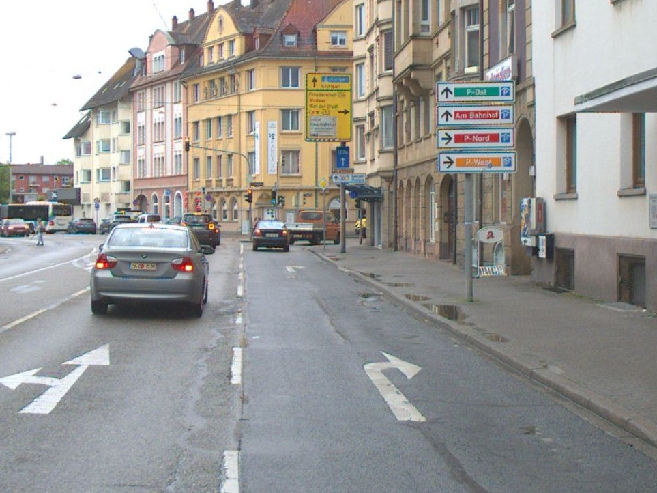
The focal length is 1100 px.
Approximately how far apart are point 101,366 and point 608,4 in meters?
12.3

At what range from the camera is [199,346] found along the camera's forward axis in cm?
1332

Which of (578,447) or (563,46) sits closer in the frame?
(578,447)

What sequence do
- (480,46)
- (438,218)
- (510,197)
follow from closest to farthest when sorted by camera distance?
(510,197), (480,46), (438,218)

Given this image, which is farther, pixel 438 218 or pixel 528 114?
pixel 438 218

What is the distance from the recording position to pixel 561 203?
23.0 meters

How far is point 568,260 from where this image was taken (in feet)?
75.5

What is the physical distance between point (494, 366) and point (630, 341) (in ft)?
6.80

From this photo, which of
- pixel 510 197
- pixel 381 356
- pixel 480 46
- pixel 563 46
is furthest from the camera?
pixel 480 46

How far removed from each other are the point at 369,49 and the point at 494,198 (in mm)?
29951

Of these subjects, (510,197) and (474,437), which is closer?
(474,437)

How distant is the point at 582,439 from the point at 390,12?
42093 millimetres

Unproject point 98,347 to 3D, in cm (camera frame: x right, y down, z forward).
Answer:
(-270, 112, 1298)

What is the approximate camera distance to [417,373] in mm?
11531

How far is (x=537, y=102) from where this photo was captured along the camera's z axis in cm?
2484

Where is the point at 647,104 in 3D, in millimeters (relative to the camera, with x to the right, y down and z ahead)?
(4837, -2048, 16556)

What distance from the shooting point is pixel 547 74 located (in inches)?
940

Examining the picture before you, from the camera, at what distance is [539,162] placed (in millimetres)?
24741

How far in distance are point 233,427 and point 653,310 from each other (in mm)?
10597

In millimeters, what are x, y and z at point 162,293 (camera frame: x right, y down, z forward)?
(-2452, 664, 16317)

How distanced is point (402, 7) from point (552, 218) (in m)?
19.1

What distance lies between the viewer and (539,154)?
2468cm

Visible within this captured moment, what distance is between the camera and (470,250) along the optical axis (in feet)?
108
